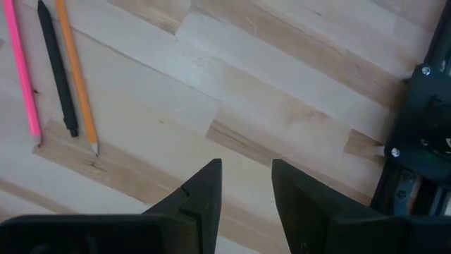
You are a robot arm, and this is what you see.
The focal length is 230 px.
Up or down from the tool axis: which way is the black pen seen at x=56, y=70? Up.
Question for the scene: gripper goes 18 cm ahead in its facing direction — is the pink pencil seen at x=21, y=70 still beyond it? No.
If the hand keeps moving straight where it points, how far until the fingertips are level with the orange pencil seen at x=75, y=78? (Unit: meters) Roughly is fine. 0.14 m.
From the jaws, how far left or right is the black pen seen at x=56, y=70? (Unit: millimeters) Left: 187 mm.
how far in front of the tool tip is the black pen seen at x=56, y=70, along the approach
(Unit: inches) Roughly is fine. 6 in.
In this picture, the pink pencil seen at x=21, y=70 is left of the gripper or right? Left.
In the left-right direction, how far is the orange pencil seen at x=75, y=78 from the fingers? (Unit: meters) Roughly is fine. Left: 0.17 m.
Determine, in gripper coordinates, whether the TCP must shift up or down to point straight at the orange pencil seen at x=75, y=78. Up.
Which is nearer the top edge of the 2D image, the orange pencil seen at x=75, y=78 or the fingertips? The orange pencil seen at x=75, y=78.
